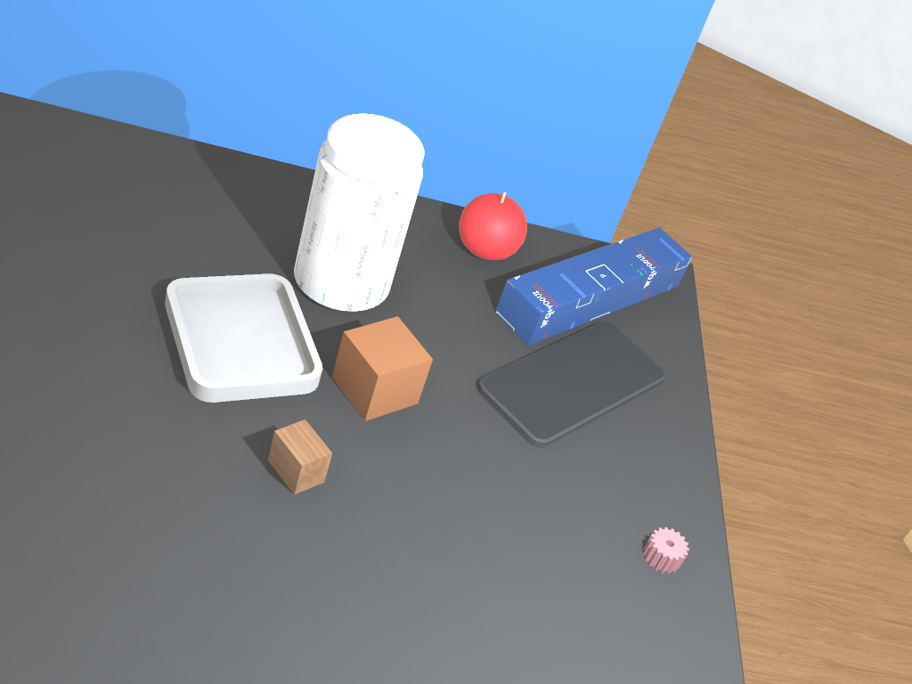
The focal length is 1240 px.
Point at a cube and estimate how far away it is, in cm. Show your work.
Location: (381, 368)
Opposite edges: (336, 382), (427, 352)
Apparent span = √((427 - 336)² + (382 - 352)²) = 96 px
Physical span ≈ 7.5 cm
Distance = focal length · physical span / apparent span = 1240 · 7.5 / 96 = 96.9 cm
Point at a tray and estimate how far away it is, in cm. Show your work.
Location: (241, 337)
Opposite edges: (175, 342), (309, 330)
Apparent span = √((309 - 175)² + (342 - 330)²) = 135 px
Physical span ≈ 10.2 cm
Distance = focal length · physical span / apparent span = 1240 · 10.2 / 135 = 93.7 cm
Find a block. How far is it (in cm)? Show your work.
Location: (299, 456)
Opposite edges: (279, 429), (320, 483)
Apparent span = √((320 - 279)² + (483 - 429)²) = 68 px
Physical span ≈ 4.7 cm
Distance = focal length · physical span / apparent span = 1240 · 4.7 / 68 = 85.7 cm
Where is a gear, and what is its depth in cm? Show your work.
Location: (665, 549)
Opposite edges: (655, 568), (676, 532)
Apparent span = √((676 - 655)² + (568 - 532)²) = 42 px
Physical span ≈ 3.1 cm
Distance = focal length · physical span / apparent span = 1240 · 3.1 / 42 = 91.5 cm
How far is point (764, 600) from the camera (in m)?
2.12
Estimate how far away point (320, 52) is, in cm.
143.5
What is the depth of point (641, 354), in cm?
104.9
